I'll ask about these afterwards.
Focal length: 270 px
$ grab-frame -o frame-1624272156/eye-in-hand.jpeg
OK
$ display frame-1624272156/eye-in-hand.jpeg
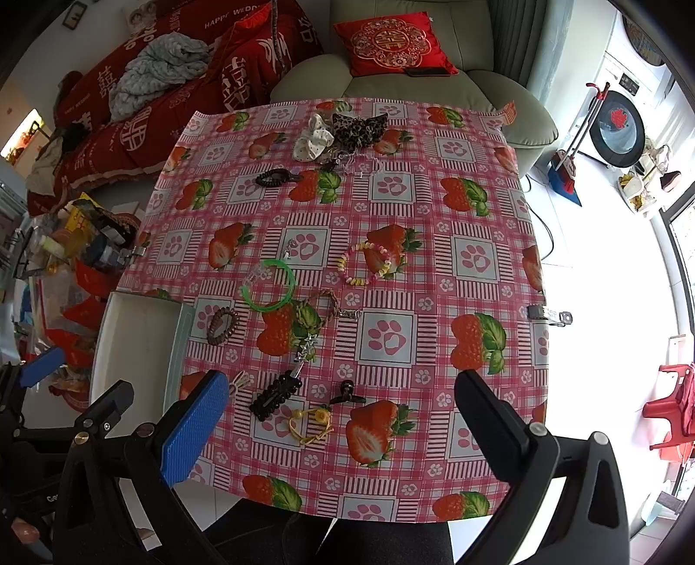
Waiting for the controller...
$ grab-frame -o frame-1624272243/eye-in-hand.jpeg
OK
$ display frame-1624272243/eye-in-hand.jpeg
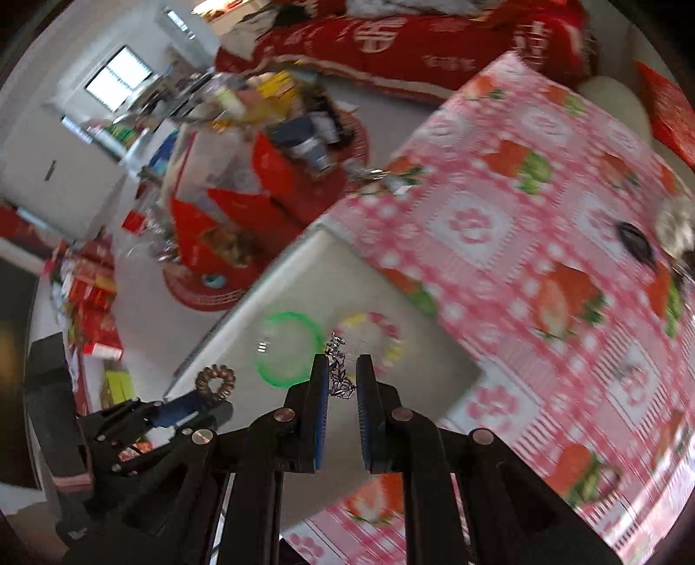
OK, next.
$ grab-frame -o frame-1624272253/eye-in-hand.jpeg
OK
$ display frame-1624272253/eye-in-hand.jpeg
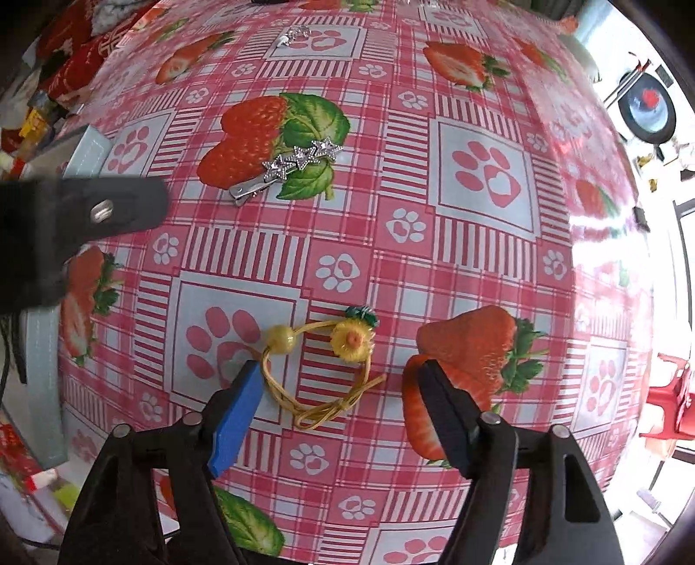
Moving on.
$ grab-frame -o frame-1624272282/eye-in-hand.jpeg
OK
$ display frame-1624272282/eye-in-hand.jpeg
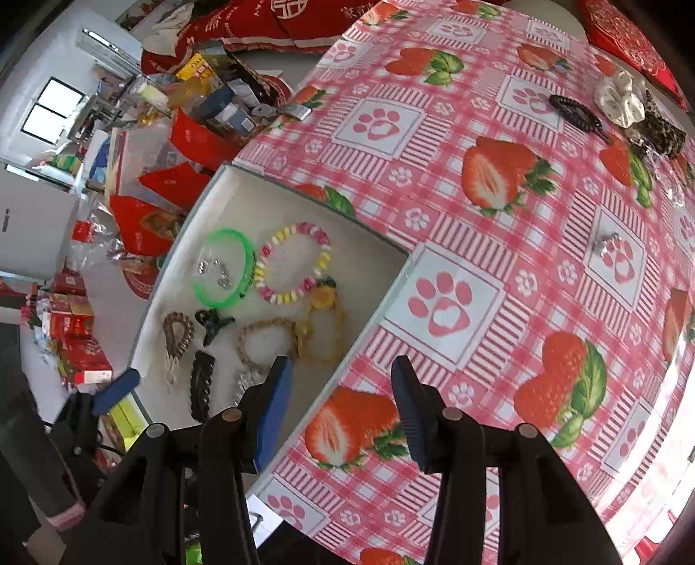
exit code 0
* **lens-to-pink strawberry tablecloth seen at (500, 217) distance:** 6.8 in.
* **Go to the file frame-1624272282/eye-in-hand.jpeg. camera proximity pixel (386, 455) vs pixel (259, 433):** Pixel (259, 433).
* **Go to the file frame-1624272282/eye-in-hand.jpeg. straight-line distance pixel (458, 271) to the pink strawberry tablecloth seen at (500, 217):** 2.2 in.
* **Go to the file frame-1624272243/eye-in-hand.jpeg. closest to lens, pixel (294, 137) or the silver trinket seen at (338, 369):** The silver trinket seen at (338, 369).
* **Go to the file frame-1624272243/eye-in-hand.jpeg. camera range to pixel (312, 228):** 10.5 in.
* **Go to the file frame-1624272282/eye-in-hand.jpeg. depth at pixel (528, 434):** 2.4 in.
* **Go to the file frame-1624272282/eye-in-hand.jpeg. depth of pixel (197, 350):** 9.7 in.
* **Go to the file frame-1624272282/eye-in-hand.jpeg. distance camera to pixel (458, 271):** 7.1 in.
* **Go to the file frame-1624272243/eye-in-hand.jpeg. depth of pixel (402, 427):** 2.9 in.
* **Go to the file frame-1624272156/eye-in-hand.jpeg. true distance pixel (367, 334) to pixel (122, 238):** 34.1 in.
